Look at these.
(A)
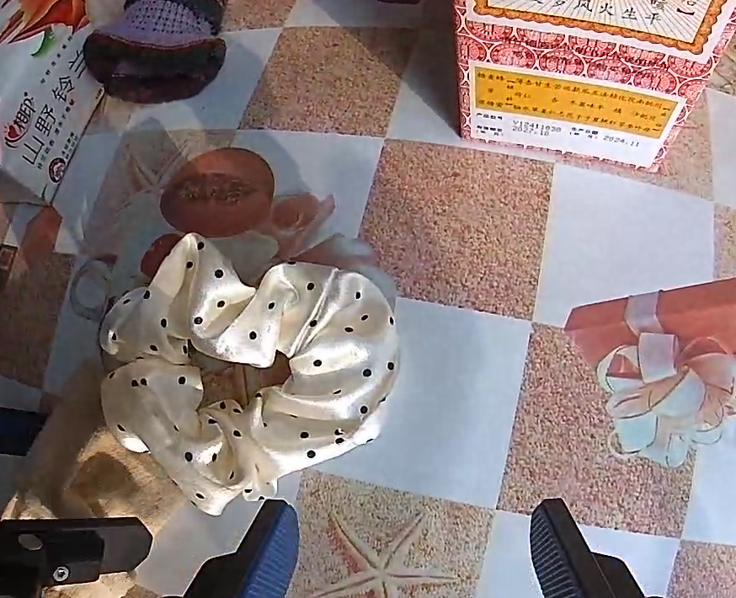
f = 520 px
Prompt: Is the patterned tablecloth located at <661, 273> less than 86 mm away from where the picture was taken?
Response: No

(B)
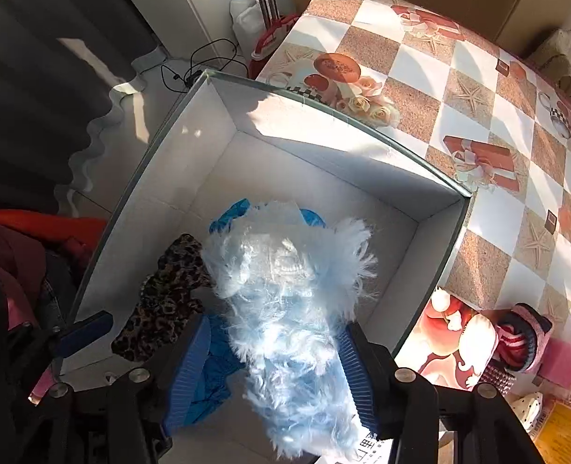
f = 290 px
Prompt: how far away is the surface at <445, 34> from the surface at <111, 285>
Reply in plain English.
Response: About 469 mm, straight-line.

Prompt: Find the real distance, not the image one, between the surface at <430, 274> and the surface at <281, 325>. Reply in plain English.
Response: That's roughly 96 mm.

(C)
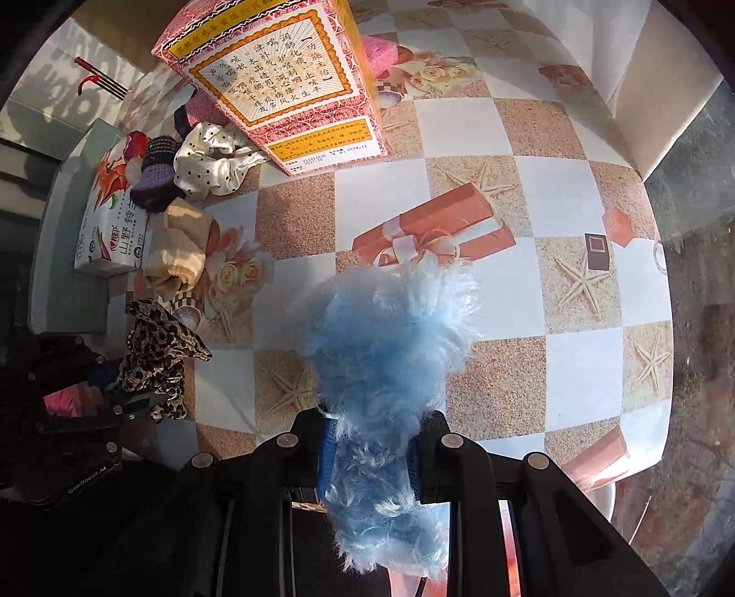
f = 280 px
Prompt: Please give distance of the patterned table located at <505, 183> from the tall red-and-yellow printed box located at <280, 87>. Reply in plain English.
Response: About 151 mm apart.

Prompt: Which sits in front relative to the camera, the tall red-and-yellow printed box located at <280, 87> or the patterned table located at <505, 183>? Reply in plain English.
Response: The tall red-and-yellow printed box is the nearer one.

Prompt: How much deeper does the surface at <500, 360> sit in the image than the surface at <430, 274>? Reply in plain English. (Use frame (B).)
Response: Just about 44 mm.

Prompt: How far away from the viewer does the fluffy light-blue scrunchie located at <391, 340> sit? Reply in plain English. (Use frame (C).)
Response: Depth: 98 mm.

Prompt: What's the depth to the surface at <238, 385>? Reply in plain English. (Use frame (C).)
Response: It's about 194 mm away.

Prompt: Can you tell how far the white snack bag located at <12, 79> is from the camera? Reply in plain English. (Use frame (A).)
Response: 179 mm.

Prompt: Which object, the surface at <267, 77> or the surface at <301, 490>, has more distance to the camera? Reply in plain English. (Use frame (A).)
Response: The surface at <267, 77> is further away.

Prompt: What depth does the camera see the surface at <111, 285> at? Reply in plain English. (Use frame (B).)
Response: 204 mm from the camera.

